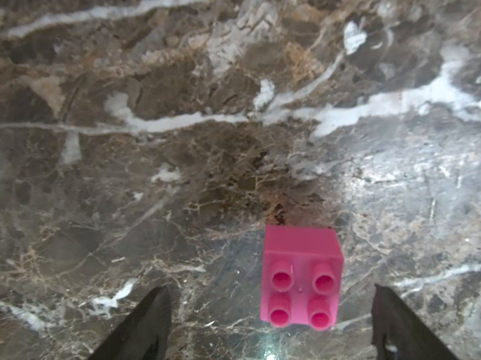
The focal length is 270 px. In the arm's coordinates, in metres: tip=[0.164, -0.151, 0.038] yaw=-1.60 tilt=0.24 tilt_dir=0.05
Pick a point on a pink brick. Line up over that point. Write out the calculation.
Pink brick: pixel (302, 251)
Going straight down, the gripper lands at: (270, 289)
Gap right in the picture: about 0.012 m
Gap up in the picture: about 0.012 m
Picture right, in the arm's axes = (cos(yaw), sin(yaw)) = (cos(-1.60), sin(-1.60)) = (-0.029, -1.000)
Picture up, in the arm's axes = (-sin(yaw), cos(yaw)) = (1.000, -0.029)
Move = gap right * picture right + gap up * picture up = 0.012 * (-0.029, -1.000) + 0.012 * (1.000, -0.029) = (0.012, -0.012) m
Target = tip + move = (0.164, -0.151) + (0.012, -0.012) = (0.176, -0.163) m
Length of the move = sqrt(0.012^2 + (-0.012)^2) = 0.017 m
Already lined up (within 0.02 m)? 0.017 < 0.02, so yes
